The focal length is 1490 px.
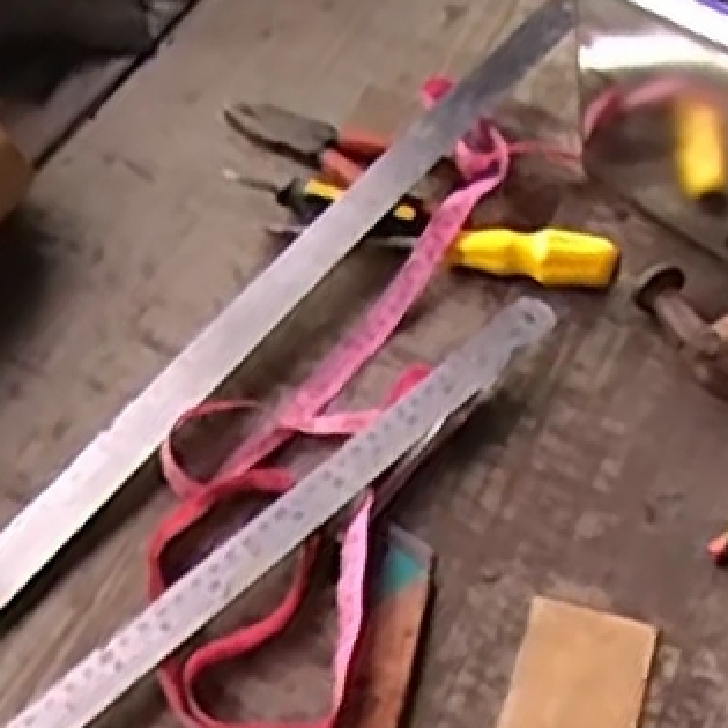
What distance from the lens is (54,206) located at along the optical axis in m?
0.907

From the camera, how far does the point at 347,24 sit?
100.5cm

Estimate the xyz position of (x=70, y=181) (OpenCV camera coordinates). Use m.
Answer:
(-0.176, -0.111, 0.921)

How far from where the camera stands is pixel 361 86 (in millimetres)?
960

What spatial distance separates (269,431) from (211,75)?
0.940 feet

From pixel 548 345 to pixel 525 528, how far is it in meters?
0.118

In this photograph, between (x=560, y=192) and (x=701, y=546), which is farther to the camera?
(x=560, y=192)

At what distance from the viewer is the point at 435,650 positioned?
2.370 ft

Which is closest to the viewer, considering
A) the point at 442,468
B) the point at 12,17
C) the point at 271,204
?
the point at 442,468

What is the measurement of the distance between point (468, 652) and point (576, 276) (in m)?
0.232

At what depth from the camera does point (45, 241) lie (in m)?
0.885

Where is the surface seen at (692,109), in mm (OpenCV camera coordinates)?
(197, -152, 879)

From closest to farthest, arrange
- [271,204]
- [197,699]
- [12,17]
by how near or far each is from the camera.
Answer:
[197,699], [271,204], [12,17]

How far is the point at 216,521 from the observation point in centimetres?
77.0

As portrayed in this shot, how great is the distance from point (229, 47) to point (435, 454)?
1.134 ft

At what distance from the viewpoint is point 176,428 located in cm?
78.5

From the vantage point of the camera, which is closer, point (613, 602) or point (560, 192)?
point (613, 602)

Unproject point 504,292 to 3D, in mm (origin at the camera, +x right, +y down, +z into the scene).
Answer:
(80, -41, 851)

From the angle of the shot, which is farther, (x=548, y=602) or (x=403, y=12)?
(x=403, y=12)

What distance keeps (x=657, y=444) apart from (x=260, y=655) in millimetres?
230

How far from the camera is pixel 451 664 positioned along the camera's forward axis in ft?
2.351

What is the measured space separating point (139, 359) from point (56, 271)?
0.084m

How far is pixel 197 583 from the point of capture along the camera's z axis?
0.725m
